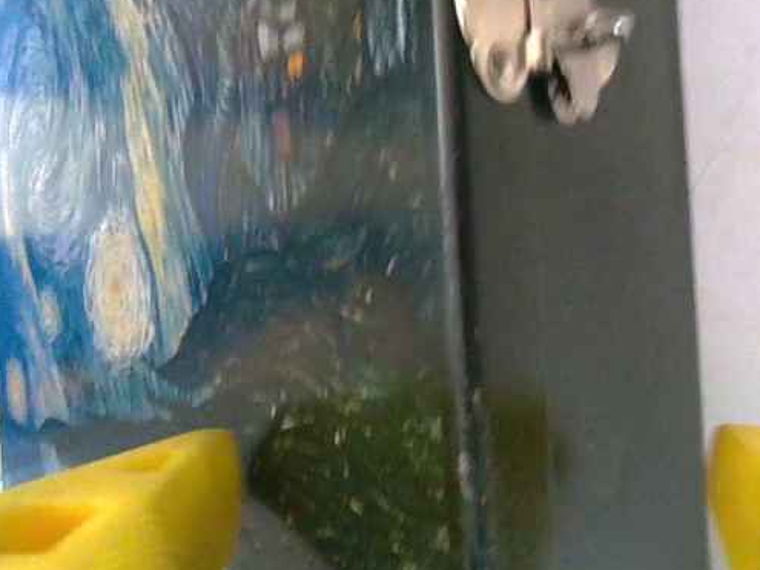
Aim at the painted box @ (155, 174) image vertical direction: up
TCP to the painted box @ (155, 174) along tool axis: 0.027 meters
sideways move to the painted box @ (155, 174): 0.054 meters to the left
